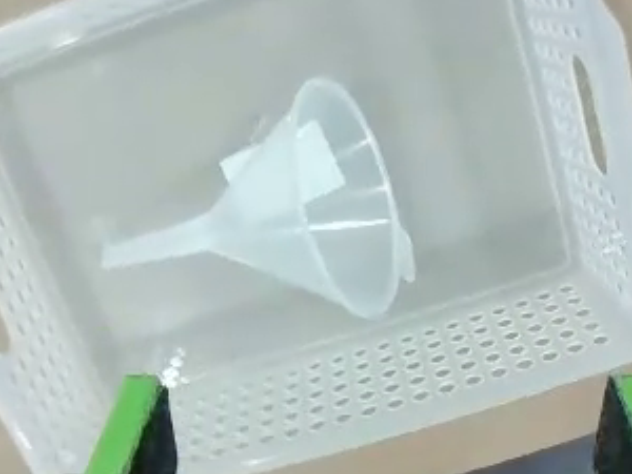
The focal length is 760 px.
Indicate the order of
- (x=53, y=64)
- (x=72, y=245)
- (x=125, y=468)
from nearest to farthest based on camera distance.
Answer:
(x=125, y=468)
(x=53, y=64)
(x=72, y=245)

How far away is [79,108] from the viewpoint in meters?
0.345

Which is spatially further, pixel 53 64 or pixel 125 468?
pixel 53 64

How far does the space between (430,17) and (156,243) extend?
0.168 m

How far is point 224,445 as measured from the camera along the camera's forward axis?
0.343 m

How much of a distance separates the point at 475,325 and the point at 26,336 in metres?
0.216

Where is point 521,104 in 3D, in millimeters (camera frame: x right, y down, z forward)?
(96, -62, 347)

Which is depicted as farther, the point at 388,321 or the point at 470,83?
the point at 388,321

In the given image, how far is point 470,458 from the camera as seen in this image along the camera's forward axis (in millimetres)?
416

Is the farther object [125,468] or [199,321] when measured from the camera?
[199,321]

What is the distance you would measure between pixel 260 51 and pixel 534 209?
0.499 feet

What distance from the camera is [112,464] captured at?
11.3 centimetres

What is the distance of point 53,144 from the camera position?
1.151ft

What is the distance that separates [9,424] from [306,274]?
15.8 cm

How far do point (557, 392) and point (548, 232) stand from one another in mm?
96

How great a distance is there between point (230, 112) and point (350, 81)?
0.057 metres

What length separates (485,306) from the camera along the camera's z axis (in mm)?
379

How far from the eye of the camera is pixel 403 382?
0.344 m

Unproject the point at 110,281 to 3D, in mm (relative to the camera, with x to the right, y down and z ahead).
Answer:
(-103, 23, 374)

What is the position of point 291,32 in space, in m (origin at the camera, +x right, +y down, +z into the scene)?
(-0.011, -0.091, 0.335)

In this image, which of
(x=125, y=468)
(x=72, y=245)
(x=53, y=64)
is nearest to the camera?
(x=125, y=468)

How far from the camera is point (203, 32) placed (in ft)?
1.099

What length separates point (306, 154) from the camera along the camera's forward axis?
35.5cm
